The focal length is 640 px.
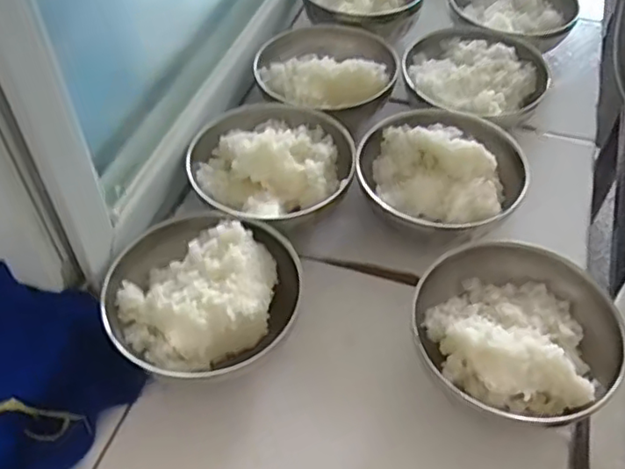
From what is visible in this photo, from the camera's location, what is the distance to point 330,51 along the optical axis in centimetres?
70.8

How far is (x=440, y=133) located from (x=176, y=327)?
0.312m

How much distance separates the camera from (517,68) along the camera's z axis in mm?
684

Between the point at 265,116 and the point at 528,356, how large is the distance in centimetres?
34.1

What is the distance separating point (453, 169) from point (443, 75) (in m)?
0.130

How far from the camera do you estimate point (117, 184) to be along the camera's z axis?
514mm

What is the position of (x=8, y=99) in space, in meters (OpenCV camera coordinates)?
(-0.177, -0.078, 0.370)

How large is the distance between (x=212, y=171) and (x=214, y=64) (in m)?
0.122

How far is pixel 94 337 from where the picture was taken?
49.4 cm

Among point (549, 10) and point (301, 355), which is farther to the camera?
point (549, 10)

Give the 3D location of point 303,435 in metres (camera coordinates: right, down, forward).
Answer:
(-0.007, 0.152, 0.481)

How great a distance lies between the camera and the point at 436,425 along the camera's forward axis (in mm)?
486

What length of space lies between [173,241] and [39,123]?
0.608ft

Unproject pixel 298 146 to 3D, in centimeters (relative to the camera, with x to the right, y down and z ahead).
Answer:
(-1.4, -8.3, 59.7)

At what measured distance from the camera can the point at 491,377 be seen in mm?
448

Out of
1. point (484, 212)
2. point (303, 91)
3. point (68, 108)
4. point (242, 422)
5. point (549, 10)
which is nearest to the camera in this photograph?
point (68, 108)

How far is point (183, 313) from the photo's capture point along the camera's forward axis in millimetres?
464

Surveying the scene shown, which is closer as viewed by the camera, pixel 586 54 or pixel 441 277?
pixel 441 277

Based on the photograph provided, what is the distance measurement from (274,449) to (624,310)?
322mm

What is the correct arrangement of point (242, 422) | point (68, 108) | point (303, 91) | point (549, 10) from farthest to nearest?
point (549, 10) > point (303, 91) > point (242, 422) > point (68, 108)

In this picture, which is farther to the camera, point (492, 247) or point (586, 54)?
point (586, 54)

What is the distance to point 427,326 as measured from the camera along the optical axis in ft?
1.612

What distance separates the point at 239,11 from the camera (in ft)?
2.259
